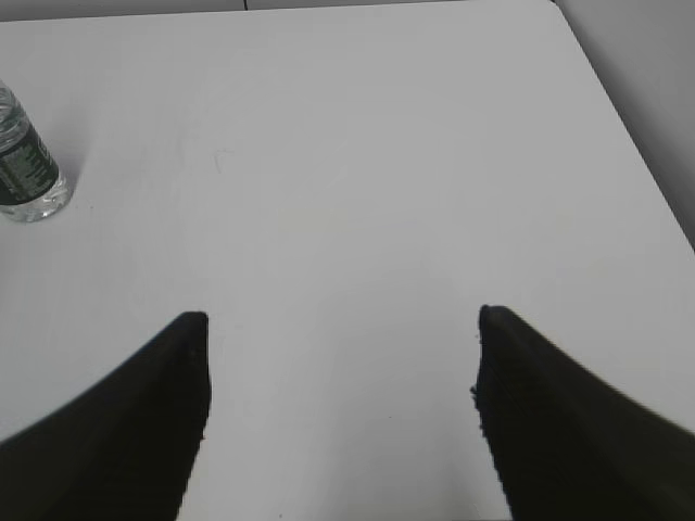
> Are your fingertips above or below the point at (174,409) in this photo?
Above
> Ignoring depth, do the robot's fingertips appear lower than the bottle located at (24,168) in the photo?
Yes
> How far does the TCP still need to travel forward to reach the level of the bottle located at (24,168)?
About 29.3 cm
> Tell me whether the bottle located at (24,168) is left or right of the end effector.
Left
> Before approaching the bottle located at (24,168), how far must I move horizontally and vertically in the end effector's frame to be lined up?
Left 23.3 cm, then down 4.4 cm
